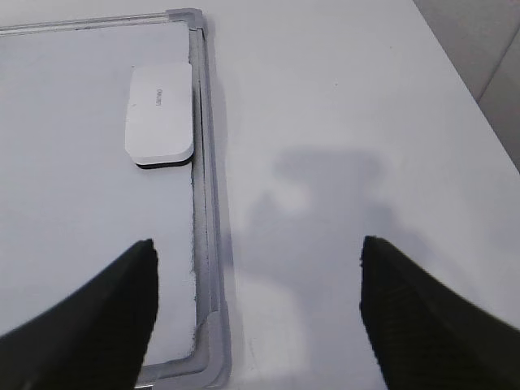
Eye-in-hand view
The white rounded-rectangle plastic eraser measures 6 centimetres across.
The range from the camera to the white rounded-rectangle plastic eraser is 38 centimetres.
